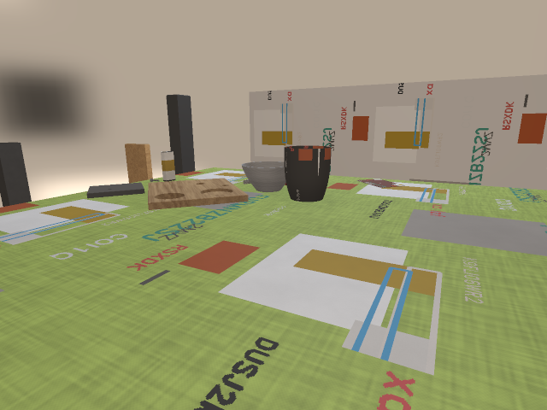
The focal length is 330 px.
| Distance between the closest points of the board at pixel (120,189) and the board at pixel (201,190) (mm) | 6 |
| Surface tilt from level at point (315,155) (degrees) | 90 |
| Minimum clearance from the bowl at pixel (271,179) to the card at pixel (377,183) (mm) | 159 |
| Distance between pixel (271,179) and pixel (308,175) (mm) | 89 |
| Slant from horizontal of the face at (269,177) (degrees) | 63 |
